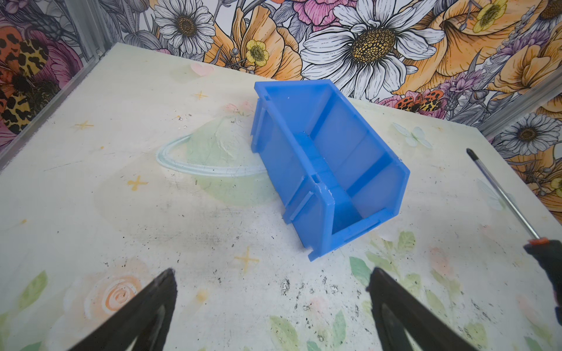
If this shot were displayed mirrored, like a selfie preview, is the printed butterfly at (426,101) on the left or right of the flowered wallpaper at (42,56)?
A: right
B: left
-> B
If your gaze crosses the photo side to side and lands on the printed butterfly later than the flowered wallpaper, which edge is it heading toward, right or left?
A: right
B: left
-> A
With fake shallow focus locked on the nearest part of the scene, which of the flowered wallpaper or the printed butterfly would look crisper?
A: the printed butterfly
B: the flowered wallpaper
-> B
